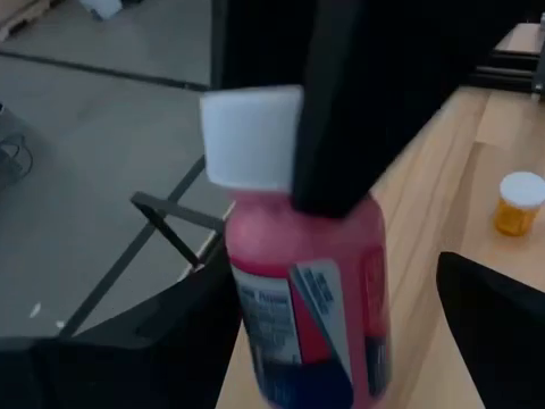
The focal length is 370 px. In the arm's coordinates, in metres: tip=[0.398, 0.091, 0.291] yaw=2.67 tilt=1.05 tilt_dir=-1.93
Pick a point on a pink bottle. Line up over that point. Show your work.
Pink bottle: at (308, 289)
Where the gripper would land: (349, 272)
Offset right in the picture ≈ -0.006 m
Offset up in the picture ≈ -0.019 m
Picture right, in the arm's axes = (cos(yaw), sin(yaw)) = (cos(2.67), sin(2.67)) = (-0.891, 0.454)
Picture up, in the arm's axes = (-sin(yaw), cos(yaw)) = (-0.454, -0.891)
Move = offset right * picture right + offset up * picture up = -0.006 * (-0.891, 0.454) + (-0.019) * (-0.454, -0.891) = (0.014, 0.014) m
Target = tip + move = (0.398, 0.091) + (0.014, 0.014) = (0.412, 0.105) m
Distance to move = sqrt(0.014^2 + 0.014^2) = 0.01980 m
Lined up to begin with (within 0.02 m)? 0.01980 < 0.02, so yes
